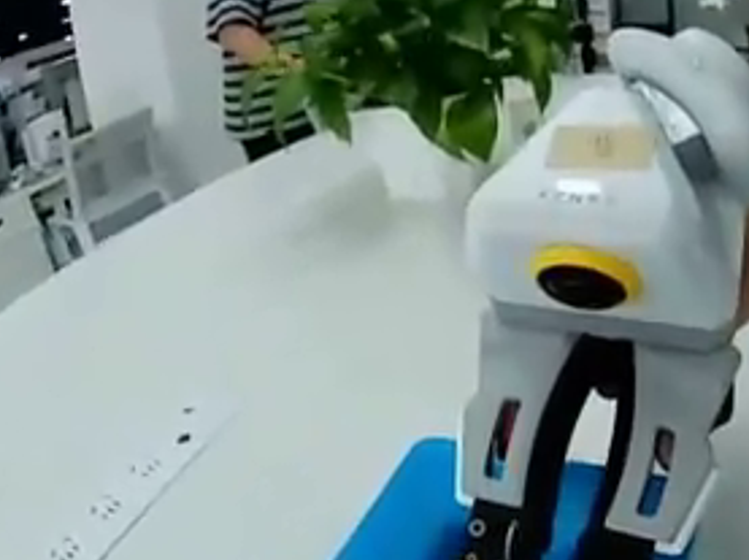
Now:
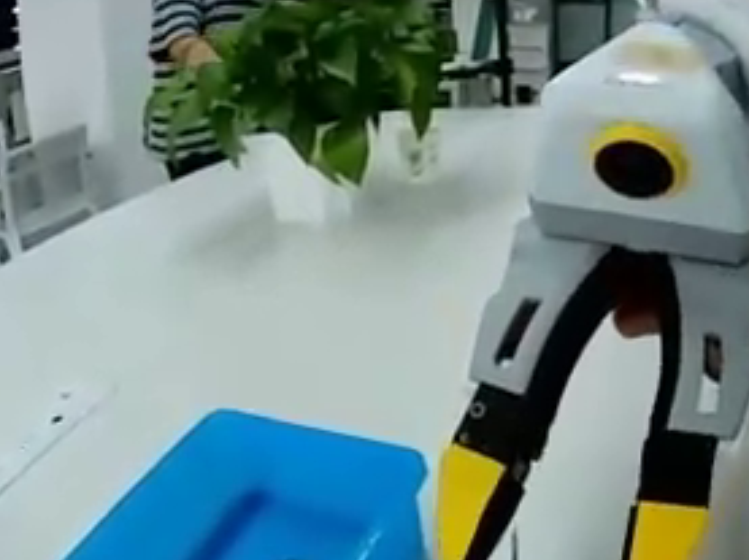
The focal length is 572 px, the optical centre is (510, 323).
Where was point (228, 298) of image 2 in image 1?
[358, 289]
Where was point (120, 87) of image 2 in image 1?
[181, 69]
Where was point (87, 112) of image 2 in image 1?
[150, 95]
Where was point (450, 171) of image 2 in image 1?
hidden
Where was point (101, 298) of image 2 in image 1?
[205, 292]
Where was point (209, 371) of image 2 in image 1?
[360, 376]
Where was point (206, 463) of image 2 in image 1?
[413, 502]
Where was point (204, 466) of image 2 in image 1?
[410, 506]
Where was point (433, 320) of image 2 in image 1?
hidden
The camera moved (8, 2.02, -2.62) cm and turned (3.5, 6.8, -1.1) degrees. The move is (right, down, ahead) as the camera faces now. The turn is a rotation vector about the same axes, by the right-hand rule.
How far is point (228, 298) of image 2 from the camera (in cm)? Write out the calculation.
Same point in image 1: (358, 289)
Lens distortion: too large to triangulate
Depth by eye ≈ 51.0 cm
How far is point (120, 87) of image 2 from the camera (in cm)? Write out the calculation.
Same point in image 1: (181, 69)
Lens distortion: too large to triangulate
Depth by eye ≈ 232.6 cm
